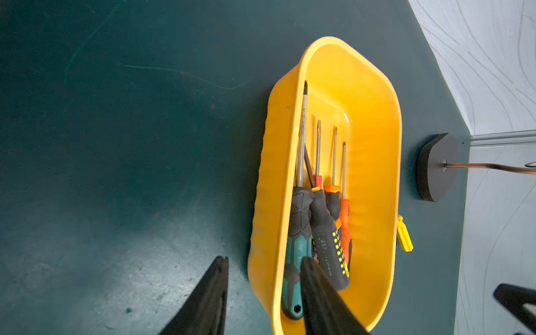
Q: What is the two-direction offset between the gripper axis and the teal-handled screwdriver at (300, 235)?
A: 0.029 metres to the right / 0.035 metres down.
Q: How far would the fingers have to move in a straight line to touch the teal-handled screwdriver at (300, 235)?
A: 0.071 metres.
